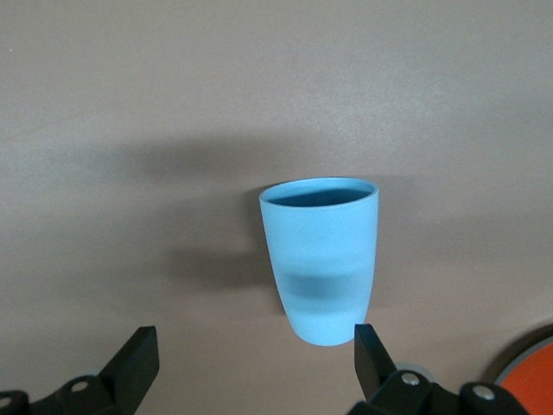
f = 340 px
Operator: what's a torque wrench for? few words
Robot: tightening bolts to a set torque
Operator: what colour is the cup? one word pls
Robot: Blue
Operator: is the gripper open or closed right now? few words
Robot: open, fingers apart
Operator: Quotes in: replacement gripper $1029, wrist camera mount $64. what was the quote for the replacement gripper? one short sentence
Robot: The replacement gripper was quoted at $1029.
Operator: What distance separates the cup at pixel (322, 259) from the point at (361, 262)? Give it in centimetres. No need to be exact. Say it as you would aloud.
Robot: three centimetres
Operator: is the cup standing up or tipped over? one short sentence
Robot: The cup is standing upright.
